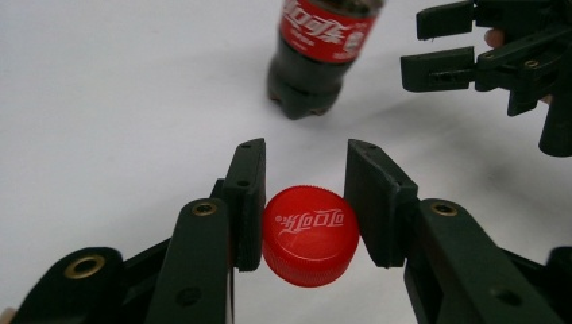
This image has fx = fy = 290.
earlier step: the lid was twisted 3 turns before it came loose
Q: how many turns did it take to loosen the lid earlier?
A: it took 3 turns to come loose.
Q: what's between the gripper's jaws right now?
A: a round red plastic cap is between the jaws.
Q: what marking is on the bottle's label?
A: it has white stylized lettering on a red background.
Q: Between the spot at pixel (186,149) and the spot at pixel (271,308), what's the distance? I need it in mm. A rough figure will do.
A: The direct distance between the spot at pixel (186,149) and the spot at pixel (271,308) works out to 121 mm.
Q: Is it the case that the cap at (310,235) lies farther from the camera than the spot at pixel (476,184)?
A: No.
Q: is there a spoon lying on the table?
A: no, there's no spoon
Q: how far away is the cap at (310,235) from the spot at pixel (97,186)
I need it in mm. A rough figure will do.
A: The vector from the spot at pixel (97,186) to the cap at (310,235) has a length of 157 mm.
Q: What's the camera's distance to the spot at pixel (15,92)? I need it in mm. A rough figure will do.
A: Relative to the camera, the spot at pixel (15,92) sits at a depth of 203 mm.
